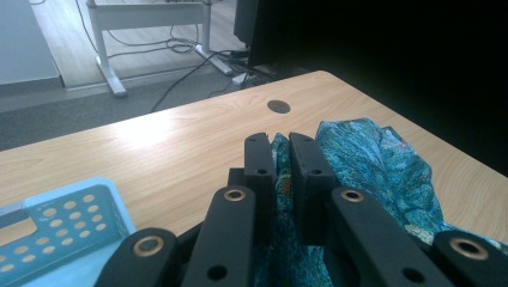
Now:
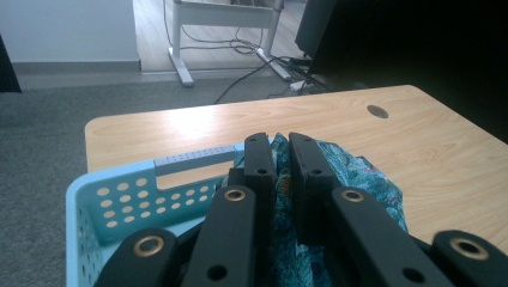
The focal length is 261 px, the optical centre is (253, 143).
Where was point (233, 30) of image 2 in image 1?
[168, 29]
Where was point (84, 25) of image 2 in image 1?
out of view
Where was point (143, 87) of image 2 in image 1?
[68, 105]
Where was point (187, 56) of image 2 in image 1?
[119, 64]
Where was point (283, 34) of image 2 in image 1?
[223, 26]
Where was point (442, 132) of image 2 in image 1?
[346, 117]
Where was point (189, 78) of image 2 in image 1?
[122, 87]
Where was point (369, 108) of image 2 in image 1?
[269, 104]
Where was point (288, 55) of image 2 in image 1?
[229, 48]
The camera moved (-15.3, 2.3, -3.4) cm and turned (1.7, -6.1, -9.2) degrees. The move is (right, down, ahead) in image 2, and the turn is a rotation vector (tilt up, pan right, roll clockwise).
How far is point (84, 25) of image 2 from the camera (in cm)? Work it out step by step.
Same point in image 1: out of view, so can't triangulate
Estimated depth ≈ 136.2 cm
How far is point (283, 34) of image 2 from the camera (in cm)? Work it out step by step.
Same point in image 1: (223, 26)
Lens distortion: small
With the camera's turn undone = (223, 26) rotated by (-1.7, 6.1, 9.2) degrees = (269, 34)
Shift in x = 269 - 283 = -14 px
Pixels from centre = 269 - 253 = 16 px
Depth = (focal length × move right - pixels from centre × move ahead) / shift = (261 × (-15.3) - 16 × (-3.4)) / (-14) = (-3993.3 - (-54.4)) / (-14) = -3938.9 / (-14) = 281.4 cm
